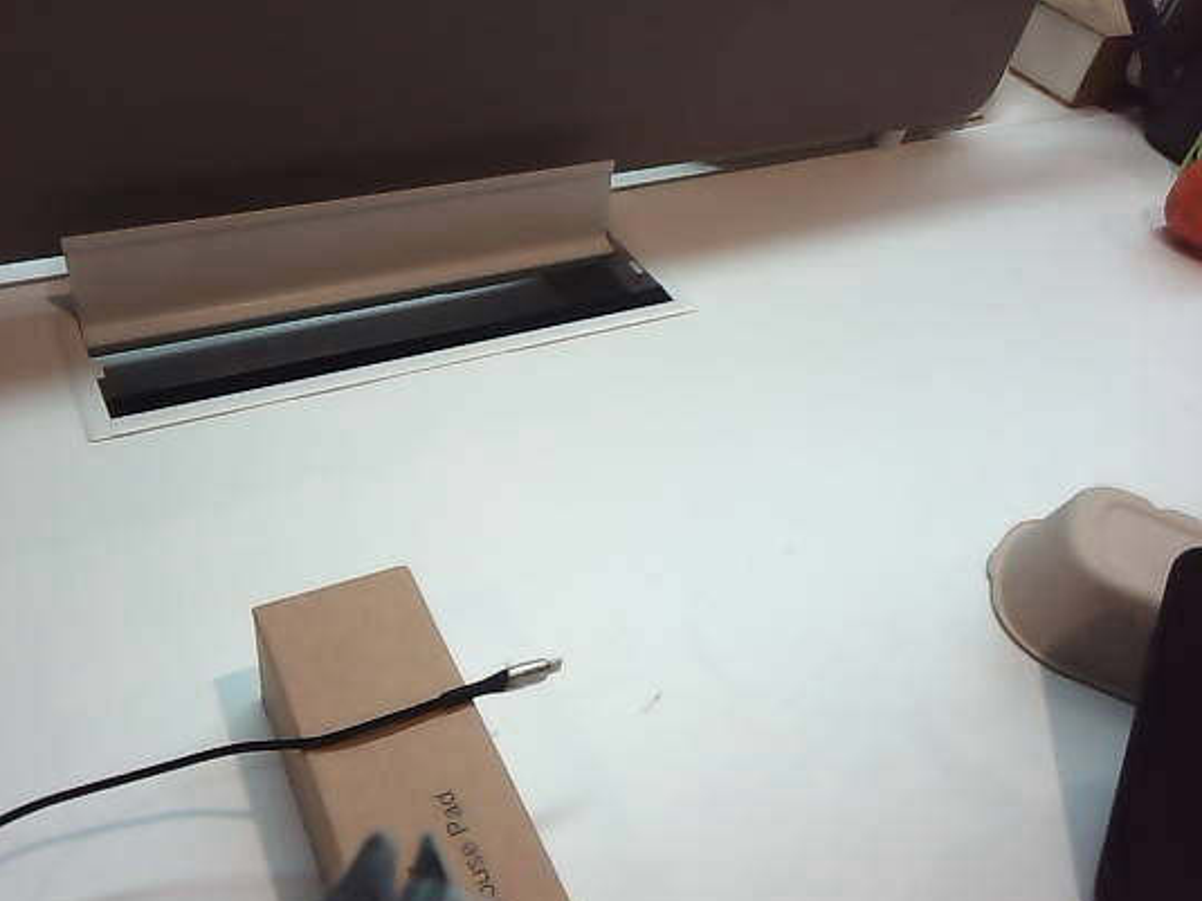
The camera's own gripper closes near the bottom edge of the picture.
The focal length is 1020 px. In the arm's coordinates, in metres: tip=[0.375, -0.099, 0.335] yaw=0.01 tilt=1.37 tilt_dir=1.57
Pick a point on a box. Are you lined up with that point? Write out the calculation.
Box: at (351, 650)
Where the gripper would land if it went straight down: below the picture
Gap right in the picture ≈ -0.037 m
Gap up in the picture ≈ 0.207 m
Picture right, in the arm's axes = (cos(yaw), sin(yaw)) = (cos(0.01), sin(0.01)) = (1.000, 0.010)
Picture up, in the arm's axes = (-sin(yaw), cos(yaw)) = (-0.010, 1.000)
Move = gap right × picture right + gap up × picture up = -0.037 × (1.000, 0.010) + 0.207 × (-0.010, 1.000) = (-0.039, 0.207) m
Target = tip + move = (0.375, -0.099) + (-0.039, 0.207) = (0.336, 0.108) m
Length of the move = √((-0.039)² + 0.207²) = 0.211 m
Lined up (within 0.02 m)? 0.211 ≥ 0.02, so no
